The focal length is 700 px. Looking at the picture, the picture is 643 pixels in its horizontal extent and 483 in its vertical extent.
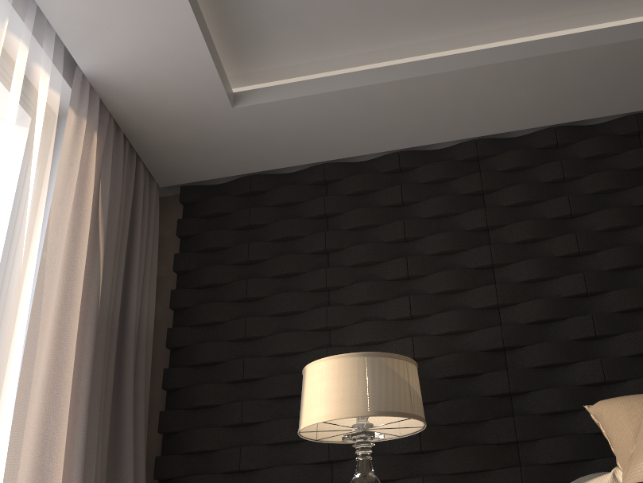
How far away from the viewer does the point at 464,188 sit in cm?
339

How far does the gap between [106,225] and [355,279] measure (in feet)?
3.70

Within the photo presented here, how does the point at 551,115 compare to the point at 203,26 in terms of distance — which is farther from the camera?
the point at 551,115

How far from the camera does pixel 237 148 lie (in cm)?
357

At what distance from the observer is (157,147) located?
11.7ft

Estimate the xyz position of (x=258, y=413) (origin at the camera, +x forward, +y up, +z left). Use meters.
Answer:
(3.22, -0.77, 0.28)

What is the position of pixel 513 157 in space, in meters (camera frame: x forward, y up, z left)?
(3.37, 0.42, -0.95)

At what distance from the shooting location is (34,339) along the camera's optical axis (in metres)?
2.58

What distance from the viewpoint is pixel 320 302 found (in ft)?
11.1

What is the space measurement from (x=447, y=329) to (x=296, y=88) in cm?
129

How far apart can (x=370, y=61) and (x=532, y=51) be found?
75 centimetres

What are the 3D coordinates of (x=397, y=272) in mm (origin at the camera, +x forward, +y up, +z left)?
(3299, -147, -357)

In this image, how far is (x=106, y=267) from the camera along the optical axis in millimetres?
3111

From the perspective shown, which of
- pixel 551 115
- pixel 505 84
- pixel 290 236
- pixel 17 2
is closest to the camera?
pixel 17 2

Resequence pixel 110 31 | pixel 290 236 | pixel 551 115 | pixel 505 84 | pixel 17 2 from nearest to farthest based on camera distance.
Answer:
pixel 17 2, pixel 110 31, pixel 505 84, pixel 551 115, pixel 290 236

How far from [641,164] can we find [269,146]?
1.82m

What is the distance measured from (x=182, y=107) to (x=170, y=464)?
5.23 feet

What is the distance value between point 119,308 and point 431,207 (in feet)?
4.92

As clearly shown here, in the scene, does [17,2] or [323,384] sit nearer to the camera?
[323,384]

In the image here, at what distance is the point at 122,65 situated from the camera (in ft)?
9.92

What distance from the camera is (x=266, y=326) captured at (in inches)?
134

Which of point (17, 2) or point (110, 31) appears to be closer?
point (17, 2)

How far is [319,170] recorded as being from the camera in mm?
3670
